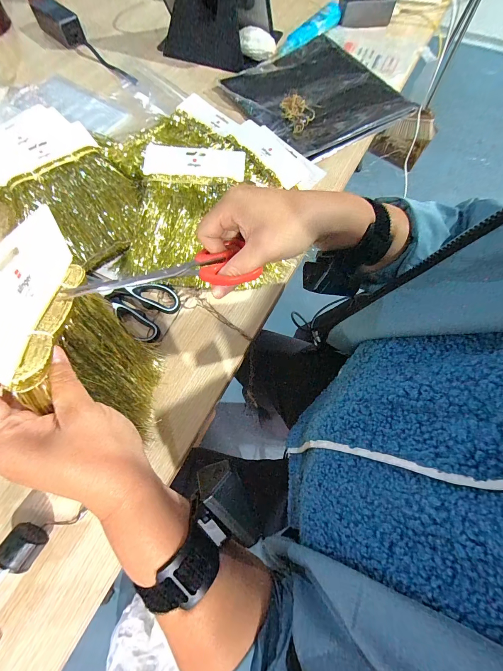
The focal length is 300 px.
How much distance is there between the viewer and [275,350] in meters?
0.645

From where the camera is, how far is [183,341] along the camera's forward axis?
1.422 feet

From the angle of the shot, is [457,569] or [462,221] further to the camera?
[462,221]

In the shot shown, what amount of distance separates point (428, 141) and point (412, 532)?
6.558 ft

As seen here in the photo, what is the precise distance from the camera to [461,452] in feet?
0.549

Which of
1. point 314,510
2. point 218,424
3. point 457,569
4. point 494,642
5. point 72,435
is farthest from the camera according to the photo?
point 218,424

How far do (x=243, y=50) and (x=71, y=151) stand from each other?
1.659 ft

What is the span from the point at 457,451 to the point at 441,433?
0.053 feet

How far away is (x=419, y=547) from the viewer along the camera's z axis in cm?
17.0

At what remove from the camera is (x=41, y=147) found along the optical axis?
49.5 cm

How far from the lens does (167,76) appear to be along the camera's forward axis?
29.72 inches

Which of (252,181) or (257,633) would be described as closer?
(257,633)

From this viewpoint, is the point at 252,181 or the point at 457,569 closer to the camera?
the point at 457,569

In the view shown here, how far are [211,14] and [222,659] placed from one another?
1.156 m

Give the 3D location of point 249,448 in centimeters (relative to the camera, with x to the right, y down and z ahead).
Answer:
(-0.7, 39.4, 104.9)

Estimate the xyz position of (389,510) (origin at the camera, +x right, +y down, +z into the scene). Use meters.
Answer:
(0.087, 0.110, 0.188)

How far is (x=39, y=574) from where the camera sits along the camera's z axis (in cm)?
32.8

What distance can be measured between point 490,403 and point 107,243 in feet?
1.612

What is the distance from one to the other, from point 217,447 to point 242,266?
0.904 meters

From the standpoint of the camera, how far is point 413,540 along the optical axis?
173 millimetres

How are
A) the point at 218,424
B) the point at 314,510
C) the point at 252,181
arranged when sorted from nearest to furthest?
the point at 314,510
the point at 252,181
the point at 218,424

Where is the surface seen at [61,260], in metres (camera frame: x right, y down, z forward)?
(-0.175, -0.069, 0.276)

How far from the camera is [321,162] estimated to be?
57.1 cm
